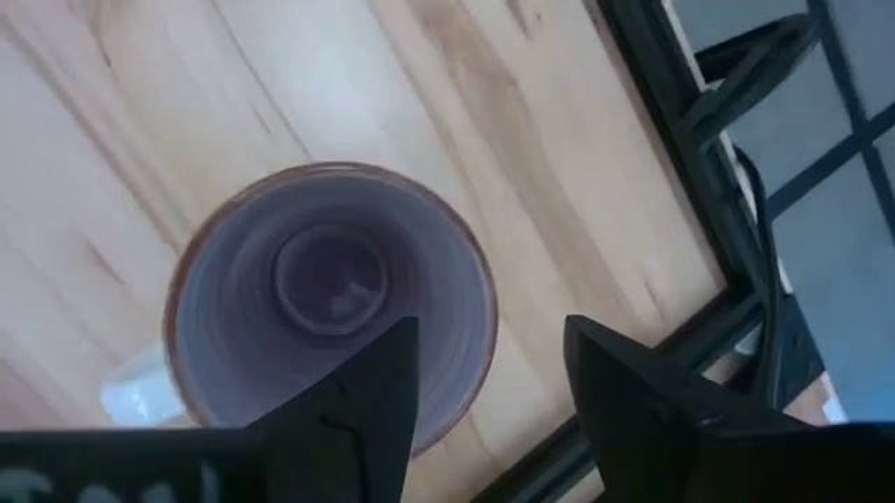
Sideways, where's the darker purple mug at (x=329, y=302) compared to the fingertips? 2.7 in to the left, more or less.
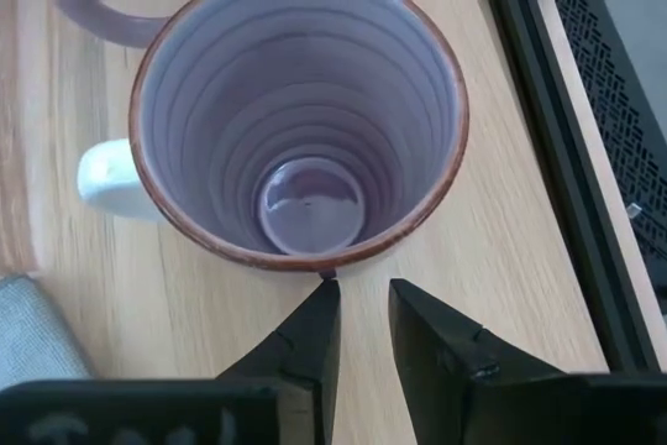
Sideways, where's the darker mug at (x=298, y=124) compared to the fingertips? 0.8 in to the left, more or less.
